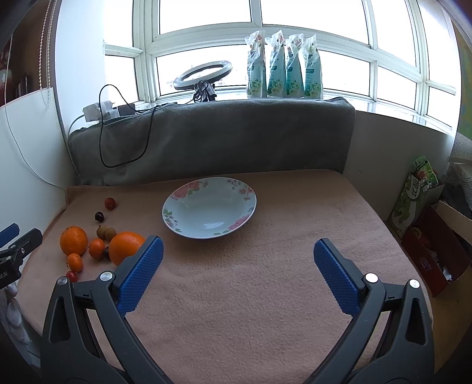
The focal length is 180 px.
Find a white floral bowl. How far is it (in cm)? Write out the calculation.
Pixel: (210, 207)
Opposite edges: (162, 217), (256, 198)
Size in the image = sqrt((256 - 162)**2 + (217 - 198)**2) = 96 px
Actual size ~ 17.7 cm
Distance = focal length * actual size / size in the image = 180 * 17.7 / 96 = 33.2 cm
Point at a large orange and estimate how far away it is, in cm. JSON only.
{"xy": [125, 244], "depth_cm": 22.3}
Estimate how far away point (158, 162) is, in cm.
39.7
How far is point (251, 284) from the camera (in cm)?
21.9
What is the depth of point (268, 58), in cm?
46.6
